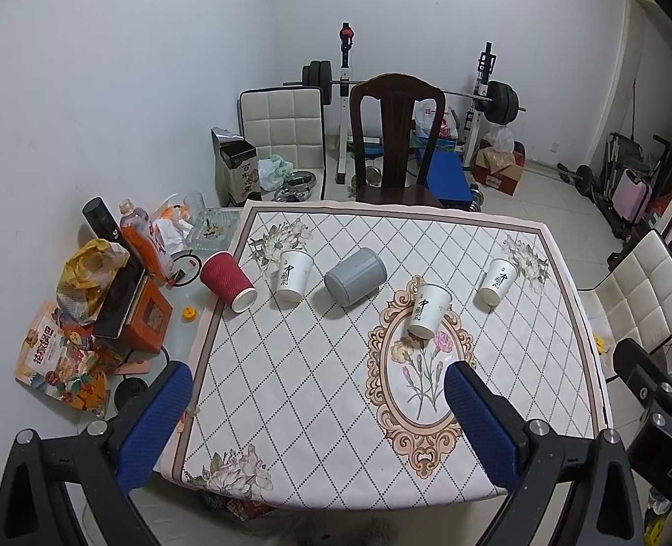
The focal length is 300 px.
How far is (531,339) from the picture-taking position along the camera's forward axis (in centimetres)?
55.8

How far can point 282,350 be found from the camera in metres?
0.56

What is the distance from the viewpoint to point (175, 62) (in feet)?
2.28

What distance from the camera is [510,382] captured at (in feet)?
1.65

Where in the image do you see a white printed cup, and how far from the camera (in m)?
(293, 274), 0.596 m

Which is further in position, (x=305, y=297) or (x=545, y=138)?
(x=545, y=138)

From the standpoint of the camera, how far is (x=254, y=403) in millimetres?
490

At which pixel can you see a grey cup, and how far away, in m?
(355, 277), 0.572 m

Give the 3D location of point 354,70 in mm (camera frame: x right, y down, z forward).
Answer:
(165, -1516, 1907)

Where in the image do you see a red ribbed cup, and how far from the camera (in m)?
(226, 280), 0.571 m

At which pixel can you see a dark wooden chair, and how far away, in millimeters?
[393, 136], 1238 millimeters

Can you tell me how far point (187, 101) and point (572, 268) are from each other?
2.35m

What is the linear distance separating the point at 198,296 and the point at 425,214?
2.023ft

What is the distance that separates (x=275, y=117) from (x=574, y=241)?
88.23 inches

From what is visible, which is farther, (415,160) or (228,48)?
(415,160)

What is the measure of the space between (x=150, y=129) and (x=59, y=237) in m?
0.43

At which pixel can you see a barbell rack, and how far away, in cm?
(481,90), 171.5 cm

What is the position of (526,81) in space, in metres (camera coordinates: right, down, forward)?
(1.603, -1.571, 1.761)

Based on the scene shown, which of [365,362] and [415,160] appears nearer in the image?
[365,362]

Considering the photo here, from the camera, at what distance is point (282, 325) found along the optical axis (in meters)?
0.59

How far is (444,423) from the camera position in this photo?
1.525 ft

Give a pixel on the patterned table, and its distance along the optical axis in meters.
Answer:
[295,383], 0.516 meters

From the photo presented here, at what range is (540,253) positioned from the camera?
715 millimetres
